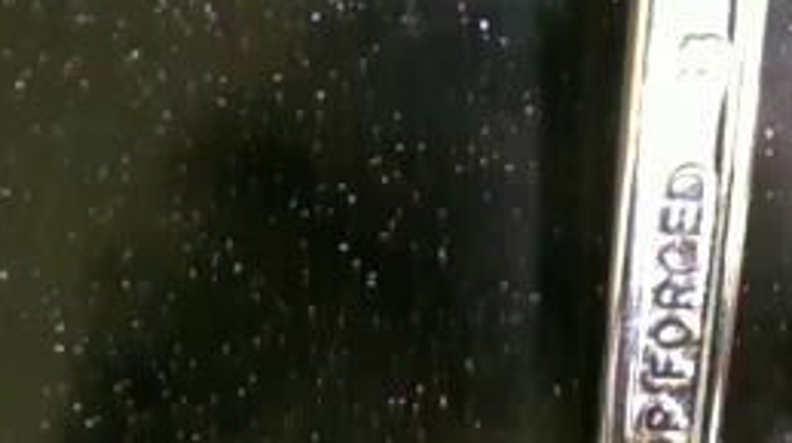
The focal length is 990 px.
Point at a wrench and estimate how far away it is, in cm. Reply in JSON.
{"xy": [674, 282], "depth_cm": 9.6}
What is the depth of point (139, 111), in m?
0.096
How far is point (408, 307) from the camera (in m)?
0.100
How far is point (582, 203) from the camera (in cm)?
9.8
